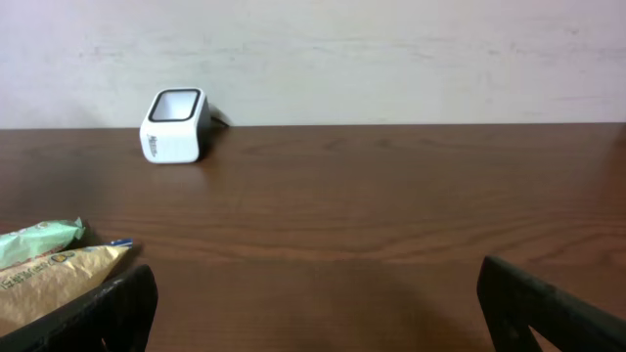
the green packet camera distance (cm)	30
L/R of the snack bag located at (44, 283) w.r.t. gripper	left
the snack bag located at (44, 283) along-axis distance ahead of gripper (cm)	12
the green packet L/R of the fingertips	left
